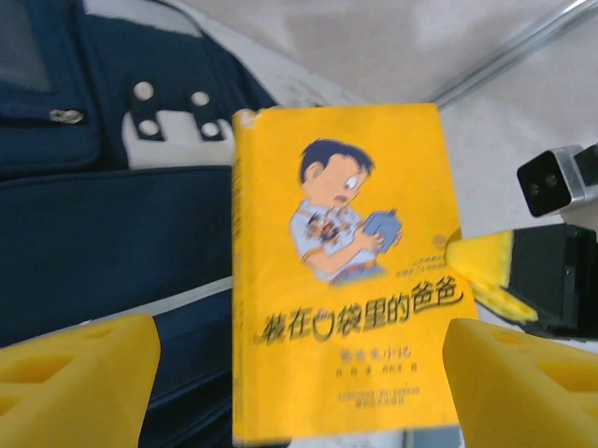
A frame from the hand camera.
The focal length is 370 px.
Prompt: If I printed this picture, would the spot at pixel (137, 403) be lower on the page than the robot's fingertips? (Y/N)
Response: Y

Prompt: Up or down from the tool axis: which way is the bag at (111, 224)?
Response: down

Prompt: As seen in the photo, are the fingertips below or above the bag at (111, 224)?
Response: below

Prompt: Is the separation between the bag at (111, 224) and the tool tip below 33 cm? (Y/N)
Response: Y

